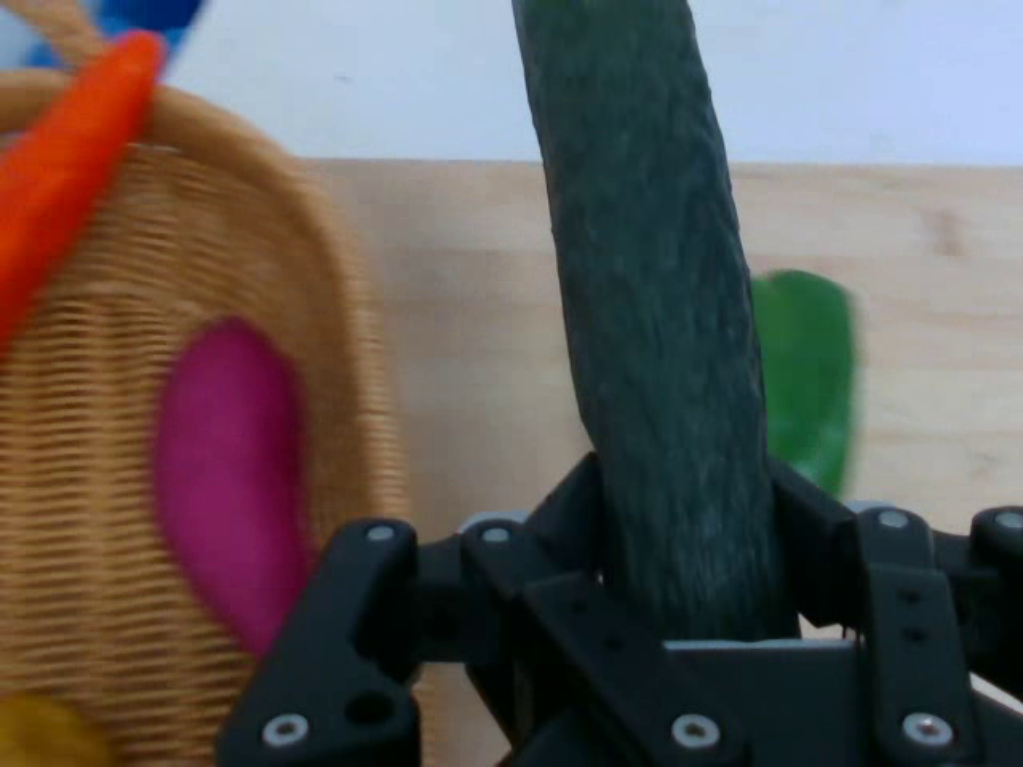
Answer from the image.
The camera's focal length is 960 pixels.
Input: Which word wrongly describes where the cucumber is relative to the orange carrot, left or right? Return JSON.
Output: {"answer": "left"}
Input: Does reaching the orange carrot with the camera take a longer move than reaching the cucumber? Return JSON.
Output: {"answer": "yes"}
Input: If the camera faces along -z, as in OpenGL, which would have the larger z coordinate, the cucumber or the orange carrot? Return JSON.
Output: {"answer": "the cucumber"}
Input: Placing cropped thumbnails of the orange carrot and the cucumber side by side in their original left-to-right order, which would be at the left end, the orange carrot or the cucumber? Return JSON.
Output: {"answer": "the orange carrot"}
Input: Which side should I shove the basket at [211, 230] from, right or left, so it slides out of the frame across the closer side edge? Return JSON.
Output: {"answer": "right"}
